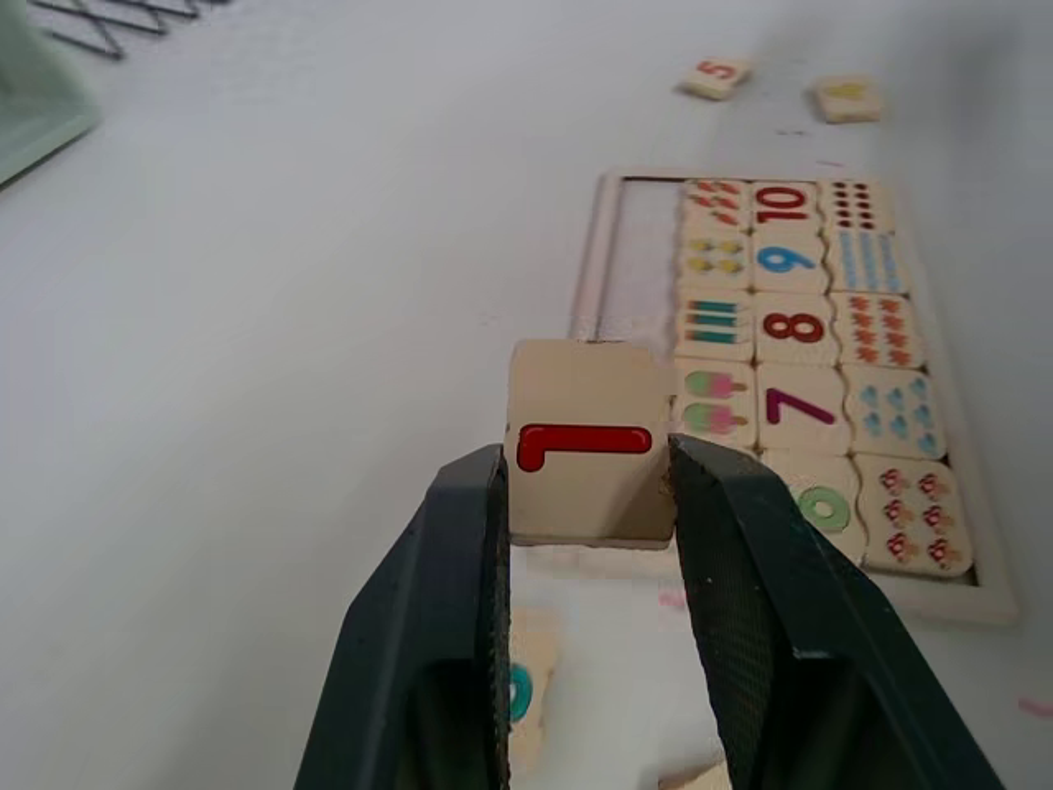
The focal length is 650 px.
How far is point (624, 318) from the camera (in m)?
0.25
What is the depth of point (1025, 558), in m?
0.18
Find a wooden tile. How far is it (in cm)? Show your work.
Position in the image: (798, 395)
Edges: (759, 408), (841, 408)
Size in pixels = 841 - 759 = 82 px
Physical size ~ 2.6 cm
Depth = focal length * physical size / size in pixels = 650 * 2.6 / 82 = 20.6 cm
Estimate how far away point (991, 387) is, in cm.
21.3
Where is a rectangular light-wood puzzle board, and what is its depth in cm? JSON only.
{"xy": [780, 295], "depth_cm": 24.1}
